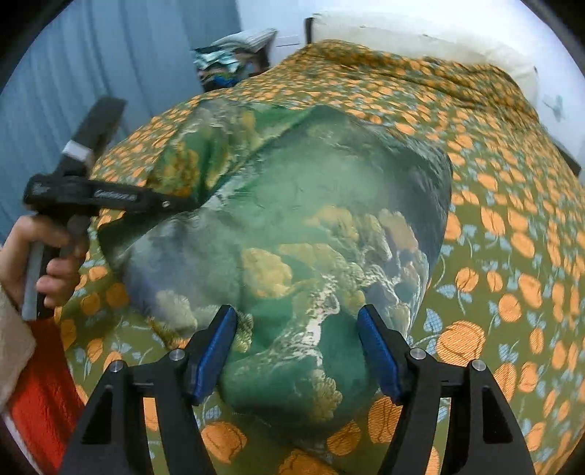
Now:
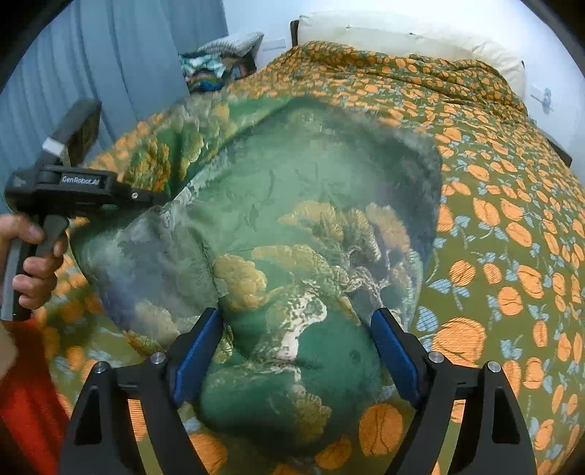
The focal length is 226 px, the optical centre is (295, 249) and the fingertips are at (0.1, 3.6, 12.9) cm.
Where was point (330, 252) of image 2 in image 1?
[347, 250]
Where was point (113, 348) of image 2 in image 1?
[134, 340]
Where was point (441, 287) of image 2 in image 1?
[447, 292]
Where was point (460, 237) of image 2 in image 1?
[466, 246]
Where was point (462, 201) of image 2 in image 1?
[470, 211]
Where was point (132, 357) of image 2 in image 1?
[152, 348]
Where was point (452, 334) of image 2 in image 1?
[454, 335]
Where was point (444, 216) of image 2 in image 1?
[452, 224]
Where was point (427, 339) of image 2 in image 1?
[432, 339]
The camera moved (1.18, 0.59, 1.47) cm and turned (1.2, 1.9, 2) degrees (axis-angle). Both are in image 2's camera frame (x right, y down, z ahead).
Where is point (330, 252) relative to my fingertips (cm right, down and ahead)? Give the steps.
Same point in image 1: (347, 250)
Lens distortion: small
Without the rotation = (347, 250) rotated by (-1.2, -1.9, -2) degrees = (339, 253)
Disparity in x = 339 − 330 = 9 px, too small to triangulate
Estimated depth ≈ 12.0 cm
Right of the camera = (x − centre x) × depth ÷ focal length = (330 − 295) × 12.0 ÷ 226 = 1.9 cm
Down from the camera = (y − centre y) × depth ÷ focal length = (252 − 249) × 12.0 ÷ 226 = 0.2 cm
From the fingertips = (right, down, depth) − fingertips = (1.9, 0.2, 12.0) − (0.1, 3.6, 12.9) = (1.8, -3.4, -0.9) cm
Between the fingers? no
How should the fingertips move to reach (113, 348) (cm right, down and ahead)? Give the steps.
Same point in image 1: (134, 340)
Lens distortion: too large to triangulate
Estimated depth ≈ 15.0 cm
Right of the camera ≈ -17.8 cm
Down from the camera ≈ 9.6 cm
From the fingertips = (right, down, depth) − fingertips = (-17.8, 9.6, 15.0) − (0.1, 3.6, 12.9) = (-17.9, 6.0, 2.1) cm
Between the fingers? no
